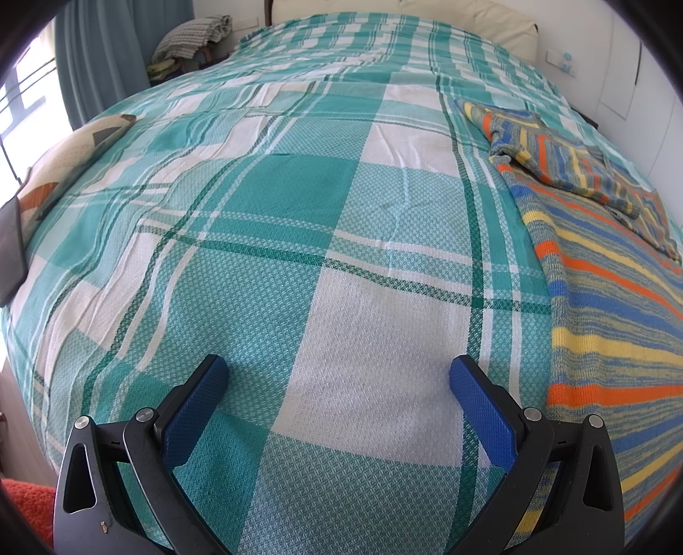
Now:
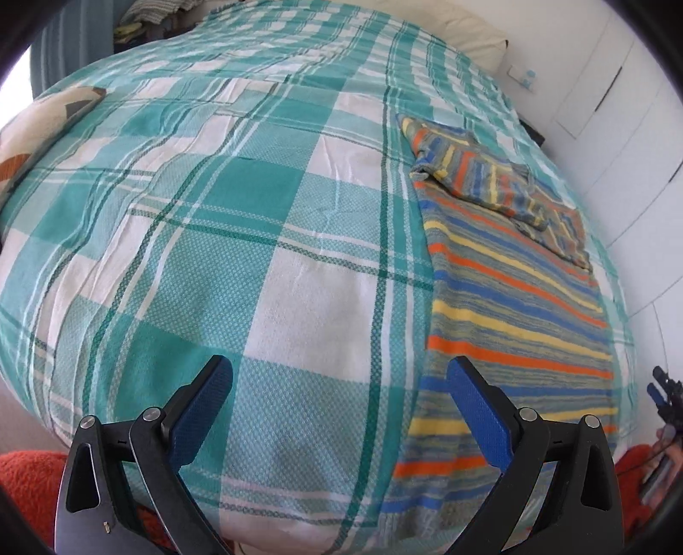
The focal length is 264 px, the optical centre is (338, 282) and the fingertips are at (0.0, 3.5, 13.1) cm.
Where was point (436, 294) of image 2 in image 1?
[555, 318]
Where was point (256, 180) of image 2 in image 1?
[294, 177]
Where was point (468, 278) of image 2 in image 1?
[588, 287]
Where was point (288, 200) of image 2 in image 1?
[339, 198]
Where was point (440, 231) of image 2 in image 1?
[545, 223]
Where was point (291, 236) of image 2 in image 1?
[345, 250]
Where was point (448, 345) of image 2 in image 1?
[574, 395]
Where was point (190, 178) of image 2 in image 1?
[211, 183]
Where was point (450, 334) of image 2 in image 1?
[577, 377]
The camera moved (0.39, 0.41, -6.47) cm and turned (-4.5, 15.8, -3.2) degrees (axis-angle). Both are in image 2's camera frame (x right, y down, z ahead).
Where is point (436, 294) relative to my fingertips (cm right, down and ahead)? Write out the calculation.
Match in image 1: (555, 318)
Lens distortion: too large to triangulate
Estimated depth ≈ 18.2 cm
Right of the camera ≈ 7.1 cm
Down from the camera ≈ 0.8 cm
From the fingertips = (right, down, depth) − fingertips = (7.1, 0.8, 18.2) − (0.0, 3.5, 13.1) = (7.1, -2.7, 5.1) cm
Would closing now pinch that exact spot? no
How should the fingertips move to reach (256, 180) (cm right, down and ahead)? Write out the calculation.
Match in image 1: (294, 177)
Lens distortion: too large to triangulate
Estimated depth ≈ 20.7 cm
Right of the camera ≈ -7.1 cm
Down from the camera ≈ -8.8 cm
From the fingertips = (right, down, depth) − fingertips = (-7.1, -8.8, 20.7) − (0.0, 3.5, 13.1) = (-7.1, -12.3, 7.6) cm
Would closing now pinch that exact spot? no
